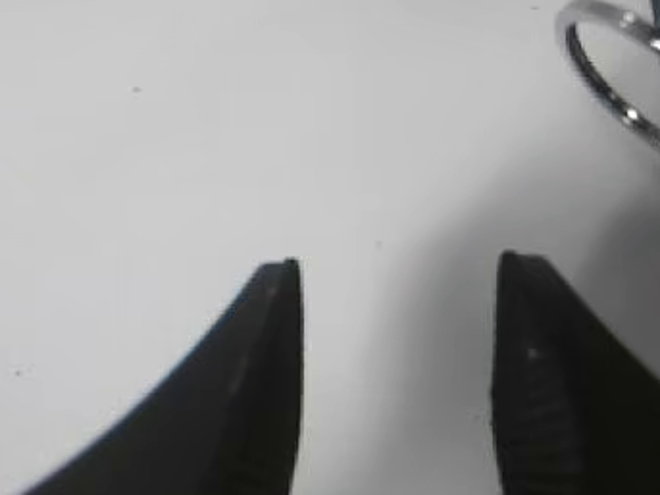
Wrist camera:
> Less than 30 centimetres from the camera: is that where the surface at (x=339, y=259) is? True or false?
true
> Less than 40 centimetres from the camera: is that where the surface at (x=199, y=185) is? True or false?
true
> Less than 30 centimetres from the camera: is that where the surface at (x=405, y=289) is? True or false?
true
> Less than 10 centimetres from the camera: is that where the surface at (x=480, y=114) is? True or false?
false
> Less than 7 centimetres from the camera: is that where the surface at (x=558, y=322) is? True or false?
false
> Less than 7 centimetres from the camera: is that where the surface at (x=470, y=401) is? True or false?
false
